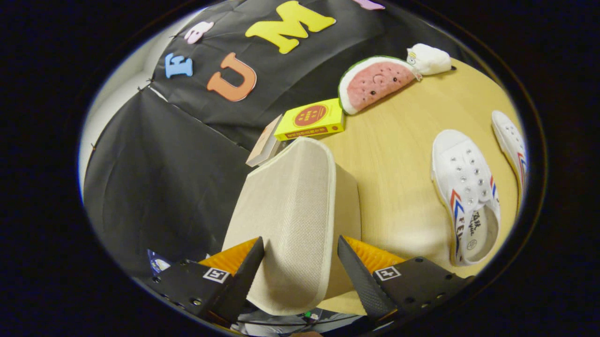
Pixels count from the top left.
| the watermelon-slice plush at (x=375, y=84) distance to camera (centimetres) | 32.6 |
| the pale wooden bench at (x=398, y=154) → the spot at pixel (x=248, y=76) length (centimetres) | 86.6 |
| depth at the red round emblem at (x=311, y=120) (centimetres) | 50.0 |
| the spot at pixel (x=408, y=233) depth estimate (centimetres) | 16.9 |
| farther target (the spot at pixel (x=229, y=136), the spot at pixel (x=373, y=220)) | spot at pixel (x=229, y=136) |
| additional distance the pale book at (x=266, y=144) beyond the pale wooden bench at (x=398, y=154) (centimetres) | 33.9 |
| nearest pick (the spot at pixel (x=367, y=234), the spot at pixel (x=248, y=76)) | spot at pixel (x=367, y=234) |
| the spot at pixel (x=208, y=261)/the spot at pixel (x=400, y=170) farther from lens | spot at pixel (x=400, y=170) |
